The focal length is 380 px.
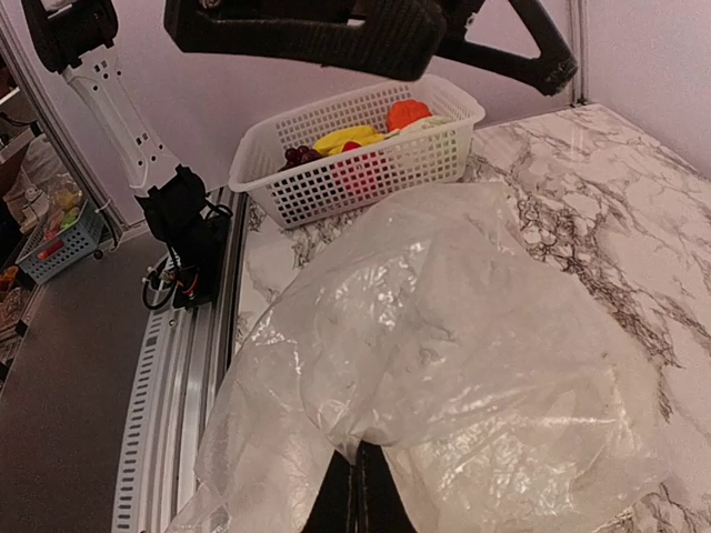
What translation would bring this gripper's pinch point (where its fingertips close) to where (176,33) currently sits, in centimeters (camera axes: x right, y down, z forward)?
(-5.2, -12.0, -0.1)

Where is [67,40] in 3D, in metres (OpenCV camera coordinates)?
(-0.298, -0.238, 0.284)

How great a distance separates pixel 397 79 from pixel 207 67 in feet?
2.089

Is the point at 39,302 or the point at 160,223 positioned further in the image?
the point at 39,302

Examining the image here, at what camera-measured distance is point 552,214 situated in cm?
42.6

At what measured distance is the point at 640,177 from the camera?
42.7 cm

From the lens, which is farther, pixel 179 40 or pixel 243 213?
pixel 243 213

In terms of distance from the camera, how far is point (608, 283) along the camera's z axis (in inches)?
13.13

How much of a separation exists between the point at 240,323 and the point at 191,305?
0.092 meters

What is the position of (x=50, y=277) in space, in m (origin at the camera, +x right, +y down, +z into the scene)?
(-0.669, 0.031, 0.688)

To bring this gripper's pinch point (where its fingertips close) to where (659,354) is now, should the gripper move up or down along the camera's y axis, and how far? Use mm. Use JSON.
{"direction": "down", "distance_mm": 32}

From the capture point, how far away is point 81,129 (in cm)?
58.2

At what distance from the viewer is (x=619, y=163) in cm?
45.9

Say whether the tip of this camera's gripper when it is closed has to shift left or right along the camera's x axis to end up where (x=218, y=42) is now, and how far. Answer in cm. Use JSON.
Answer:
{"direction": "left", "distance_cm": 3.6}

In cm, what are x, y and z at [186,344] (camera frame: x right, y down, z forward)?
(-19.8, 10.1, 43.9)

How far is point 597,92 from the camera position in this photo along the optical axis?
2.000ft

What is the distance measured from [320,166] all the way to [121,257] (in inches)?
18.14

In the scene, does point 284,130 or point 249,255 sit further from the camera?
point 284,130

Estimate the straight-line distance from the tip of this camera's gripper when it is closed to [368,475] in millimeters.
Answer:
20

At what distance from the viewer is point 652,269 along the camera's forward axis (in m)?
0.324

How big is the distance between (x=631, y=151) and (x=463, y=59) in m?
0.524

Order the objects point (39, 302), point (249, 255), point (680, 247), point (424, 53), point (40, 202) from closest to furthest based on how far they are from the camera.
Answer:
point (424, 53), point (680, 247), point (249, 255), point (39, 302), point (40, 202)

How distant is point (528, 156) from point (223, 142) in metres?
0.531

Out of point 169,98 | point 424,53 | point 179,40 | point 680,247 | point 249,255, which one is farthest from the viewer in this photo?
point 169,98

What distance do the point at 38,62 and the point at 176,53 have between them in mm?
283

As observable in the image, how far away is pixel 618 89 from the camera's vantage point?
1.785ft

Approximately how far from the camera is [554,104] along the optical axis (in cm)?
69.3
